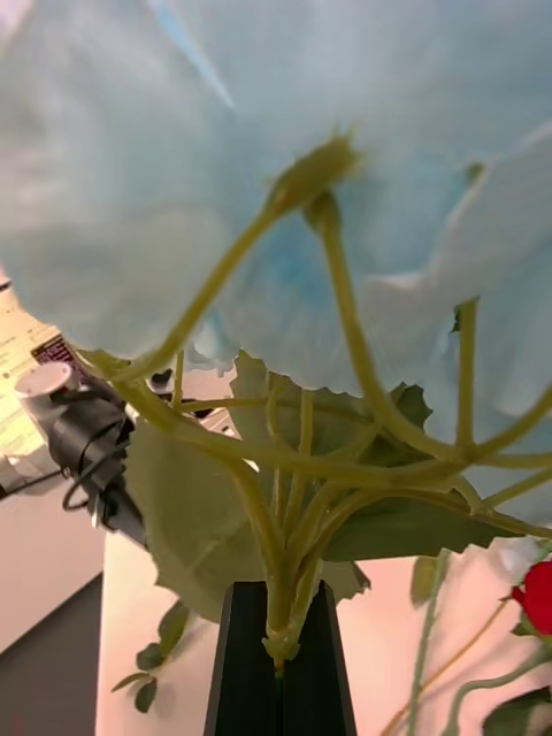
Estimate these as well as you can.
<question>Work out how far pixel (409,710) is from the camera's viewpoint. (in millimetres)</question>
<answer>331</answer>
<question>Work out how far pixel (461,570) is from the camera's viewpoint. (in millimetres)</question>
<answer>401</answer>
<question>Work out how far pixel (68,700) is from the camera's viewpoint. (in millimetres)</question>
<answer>1749</answer>
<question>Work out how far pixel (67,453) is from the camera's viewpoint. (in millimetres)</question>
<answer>468</answer>
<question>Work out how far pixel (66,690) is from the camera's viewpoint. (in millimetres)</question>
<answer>1810</answer>
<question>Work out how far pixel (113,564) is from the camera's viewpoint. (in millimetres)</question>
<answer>800</answer>
